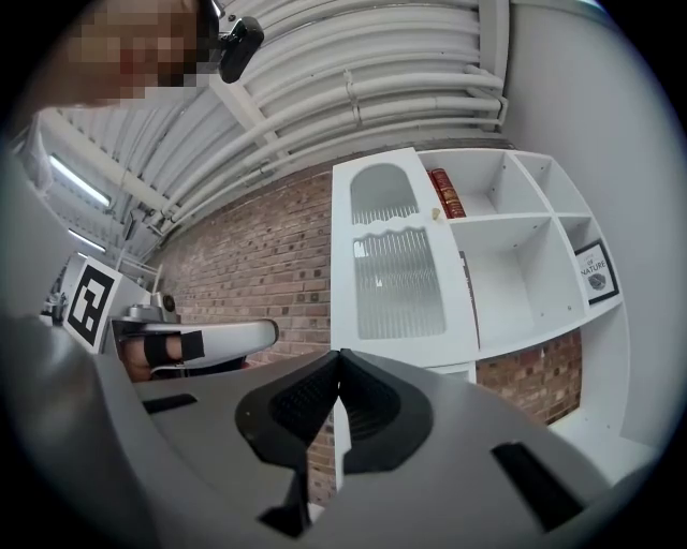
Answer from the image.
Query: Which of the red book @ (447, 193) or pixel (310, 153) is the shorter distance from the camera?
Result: The red book @ (447, 193)
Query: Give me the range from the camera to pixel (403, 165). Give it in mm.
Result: 436 millimeters
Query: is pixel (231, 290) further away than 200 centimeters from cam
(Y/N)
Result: N
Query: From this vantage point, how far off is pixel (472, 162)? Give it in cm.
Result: 45.4 centimeters
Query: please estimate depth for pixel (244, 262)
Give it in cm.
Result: 99.1 centimeters
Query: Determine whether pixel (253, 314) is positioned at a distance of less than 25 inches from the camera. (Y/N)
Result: N
